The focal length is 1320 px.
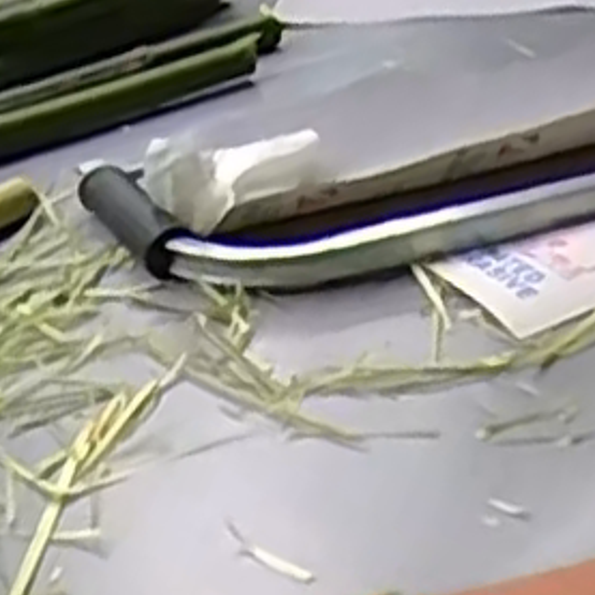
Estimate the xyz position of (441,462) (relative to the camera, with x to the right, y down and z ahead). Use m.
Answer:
(0.049, 0.057, 0.447)

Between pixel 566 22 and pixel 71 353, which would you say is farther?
pixel 566 22

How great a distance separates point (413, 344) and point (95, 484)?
136 mm

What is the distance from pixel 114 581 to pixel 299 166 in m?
0.30

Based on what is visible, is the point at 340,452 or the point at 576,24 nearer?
the point at 340,452

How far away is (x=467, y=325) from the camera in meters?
0.53

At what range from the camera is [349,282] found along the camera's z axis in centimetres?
56.4

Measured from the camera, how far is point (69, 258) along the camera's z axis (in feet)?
2.02

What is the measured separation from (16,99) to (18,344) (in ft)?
0.84

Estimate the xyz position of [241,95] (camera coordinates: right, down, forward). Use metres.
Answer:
(-0.033, -0.123, 0.815)

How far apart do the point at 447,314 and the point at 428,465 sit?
10.2 centimetres

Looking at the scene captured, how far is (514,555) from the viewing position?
0.40 metres

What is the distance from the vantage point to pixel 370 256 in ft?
1.85

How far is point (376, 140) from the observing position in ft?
2.77

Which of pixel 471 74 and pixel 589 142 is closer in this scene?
pixel 589 142

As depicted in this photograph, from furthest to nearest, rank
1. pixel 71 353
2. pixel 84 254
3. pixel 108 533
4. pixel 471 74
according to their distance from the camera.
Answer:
pixel 471 74 → pixel 84 254 → pixel 71 353 → pixel 108 533

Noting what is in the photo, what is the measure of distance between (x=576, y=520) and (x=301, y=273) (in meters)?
0.19

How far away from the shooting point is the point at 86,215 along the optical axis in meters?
0.64

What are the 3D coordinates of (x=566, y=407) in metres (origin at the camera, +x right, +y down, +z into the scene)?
(0.096, 0.039, 0.464)

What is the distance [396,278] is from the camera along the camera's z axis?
564mm

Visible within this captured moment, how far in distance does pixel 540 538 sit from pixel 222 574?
10.0 centimetres

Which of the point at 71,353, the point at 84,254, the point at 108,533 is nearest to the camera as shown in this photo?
the point at 108,533

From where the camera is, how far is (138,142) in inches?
30.14
